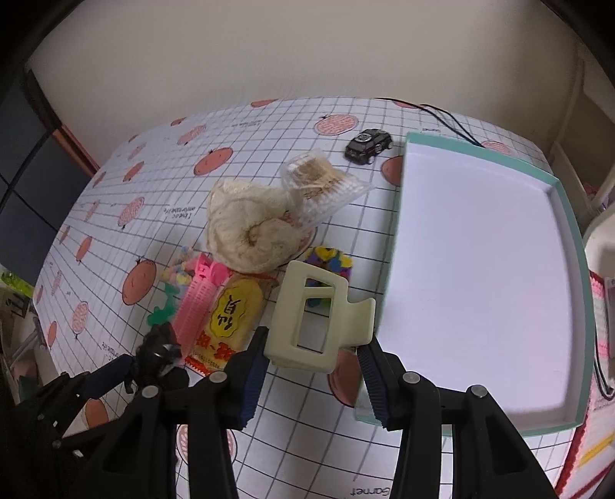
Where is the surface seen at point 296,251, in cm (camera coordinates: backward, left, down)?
(-19.9, 1.3, -1.6)

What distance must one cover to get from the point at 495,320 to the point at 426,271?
0.07 metres

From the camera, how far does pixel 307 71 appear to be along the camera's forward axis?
0.33 meters

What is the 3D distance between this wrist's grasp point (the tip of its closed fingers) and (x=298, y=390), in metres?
0.06

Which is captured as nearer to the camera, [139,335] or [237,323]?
[237,323]

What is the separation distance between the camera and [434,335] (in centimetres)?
14.9

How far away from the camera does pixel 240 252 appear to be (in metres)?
0.18

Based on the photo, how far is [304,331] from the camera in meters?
0.17

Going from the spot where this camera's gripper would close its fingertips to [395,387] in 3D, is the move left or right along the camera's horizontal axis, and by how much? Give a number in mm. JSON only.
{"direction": "right", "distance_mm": 29}

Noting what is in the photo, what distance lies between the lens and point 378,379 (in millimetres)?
80

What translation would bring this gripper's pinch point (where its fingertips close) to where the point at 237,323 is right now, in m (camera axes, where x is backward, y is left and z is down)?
(-0.032, 0.054, 0.002)

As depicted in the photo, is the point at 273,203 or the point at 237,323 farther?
the point at 273,203

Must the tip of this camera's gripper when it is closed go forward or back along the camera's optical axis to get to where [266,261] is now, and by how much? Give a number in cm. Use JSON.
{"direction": "forward", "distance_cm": 5.2}

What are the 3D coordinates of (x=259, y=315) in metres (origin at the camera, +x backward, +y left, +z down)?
(-0.181, 0.040, 0.036)

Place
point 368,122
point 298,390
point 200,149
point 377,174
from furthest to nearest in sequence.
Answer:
point 200,149, point 368,122, point 377,174, point 298,390

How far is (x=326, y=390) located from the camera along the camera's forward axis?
149 mm

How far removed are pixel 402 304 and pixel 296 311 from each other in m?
0.09

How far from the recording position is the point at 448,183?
0.664 ft

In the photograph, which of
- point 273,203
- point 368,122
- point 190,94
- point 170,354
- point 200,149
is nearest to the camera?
point 170,354

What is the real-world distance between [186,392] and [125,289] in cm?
24.2

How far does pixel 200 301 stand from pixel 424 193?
0.740 ft

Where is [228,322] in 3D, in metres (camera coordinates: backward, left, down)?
(-0.163, 0.060, 0.038)

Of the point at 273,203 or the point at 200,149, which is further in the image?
the point at 200,149

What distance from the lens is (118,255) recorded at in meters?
0.26

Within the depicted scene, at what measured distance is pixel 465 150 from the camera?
0.653 ft

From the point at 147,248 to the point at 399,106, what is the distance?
0.42 m

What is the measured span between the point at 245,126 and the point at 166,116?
0.38m
